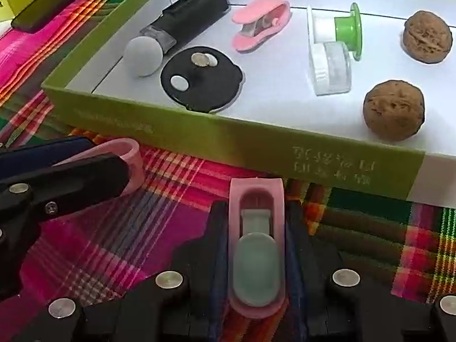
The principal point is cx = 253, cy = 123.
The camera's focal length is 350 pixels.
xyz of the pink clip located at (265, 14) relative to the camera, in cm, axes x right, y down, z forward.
(0.8, -6.9, 21.5)

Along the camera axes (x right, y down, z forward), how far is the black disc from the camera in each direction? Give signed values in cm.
(-2.0, -2.0, 19.0)

